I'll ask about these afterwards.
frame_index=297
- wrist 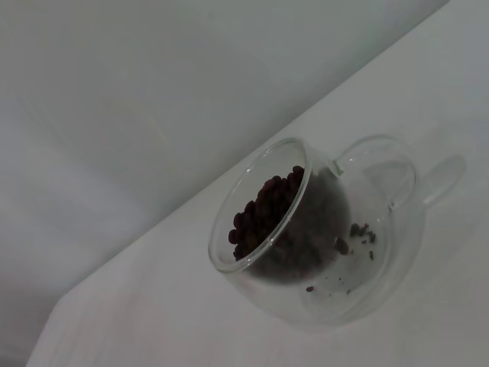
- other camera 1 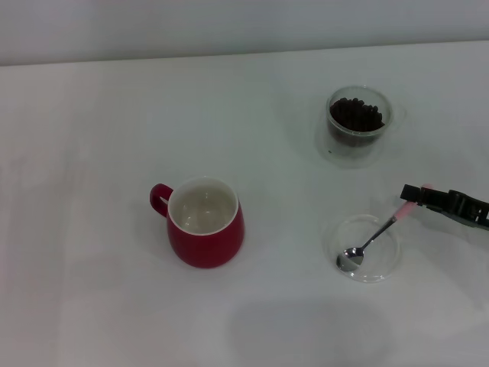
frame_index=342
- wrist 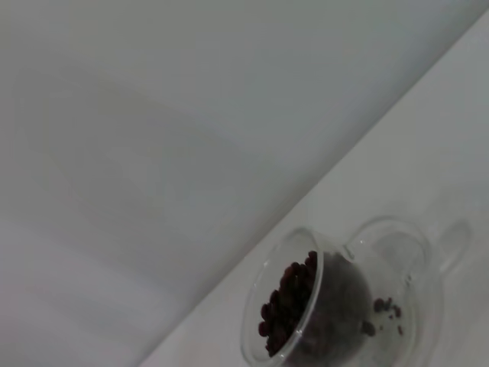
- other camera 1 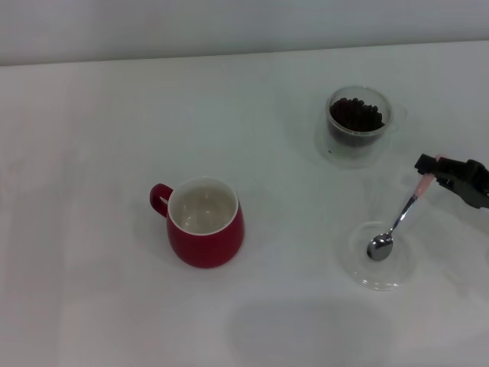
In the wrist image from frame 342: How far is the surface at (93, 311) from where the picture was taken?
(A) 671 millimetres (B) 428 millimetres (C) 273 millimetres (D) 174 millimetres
A
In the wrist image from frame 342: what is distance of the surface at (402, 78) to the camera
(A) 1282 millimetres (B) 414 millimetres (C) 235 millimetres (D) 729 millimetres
B
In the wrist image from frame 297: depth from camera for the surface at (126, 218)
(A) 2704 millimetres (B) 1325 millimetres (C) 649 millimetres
C
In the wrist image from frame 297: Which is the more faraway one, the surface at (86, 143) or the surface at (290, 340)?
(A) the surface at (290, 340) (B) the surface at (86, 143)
B
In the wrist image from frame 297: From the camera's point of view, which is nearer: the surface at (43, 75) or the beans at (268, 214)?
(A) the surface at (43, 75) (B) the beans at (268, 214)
B
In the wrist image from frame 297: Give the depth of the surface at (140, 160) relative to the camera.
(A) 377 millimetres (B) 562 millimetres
B
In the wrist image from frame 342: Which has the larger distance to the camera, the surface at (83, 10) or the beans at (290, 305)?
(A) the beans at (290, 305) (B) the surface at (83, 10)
B
